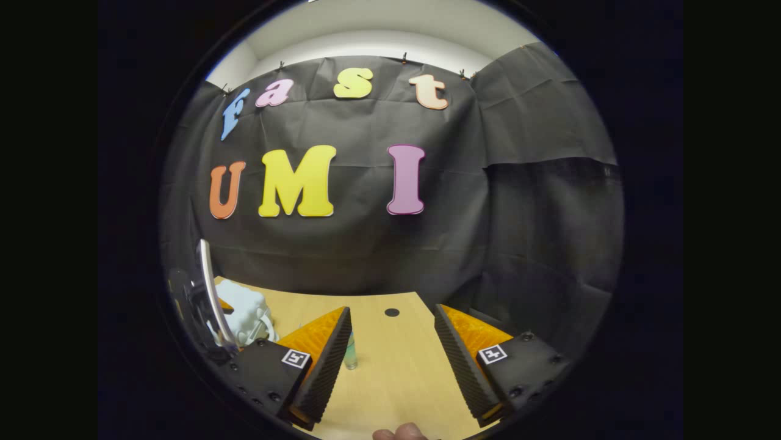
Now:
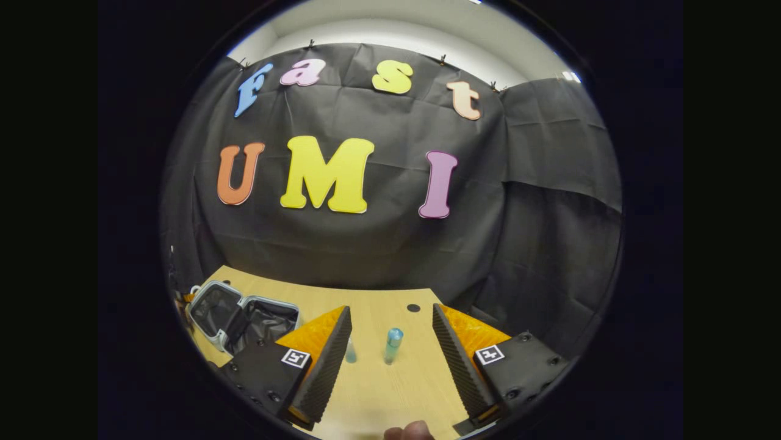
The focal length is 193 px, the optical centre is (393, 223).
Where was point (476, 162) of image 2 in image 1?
[450, 152]
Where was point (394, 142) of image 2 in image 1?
[357, 143]
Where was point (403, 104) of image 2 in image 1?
[365, 106]
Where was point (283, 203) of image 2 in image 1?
[261, 213]
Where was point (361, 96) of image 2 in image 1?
[325, 106]
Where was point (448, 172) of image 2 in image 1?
[415, 165]
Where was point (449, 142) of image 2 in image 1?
[415, 135]
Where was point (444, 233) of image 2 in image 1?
[424, 230]
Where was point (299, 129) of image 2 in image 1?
[272, 144]
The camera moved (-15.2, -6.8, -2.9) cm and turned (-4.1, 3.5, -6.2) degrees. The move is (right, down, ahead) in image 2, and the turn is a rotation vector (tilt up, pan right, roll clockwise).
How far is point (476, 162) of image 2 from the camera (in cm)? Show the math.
In image 1: (450, 152)
Lens distortion: too large to triangulate
Estimated depth ≈ 85.0 cm
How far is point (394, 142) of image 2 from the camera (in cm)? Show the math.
In image 1: (357, 143)
Lens distortion: too large to triangulate
Estimated depth ≈ 70.0 cm
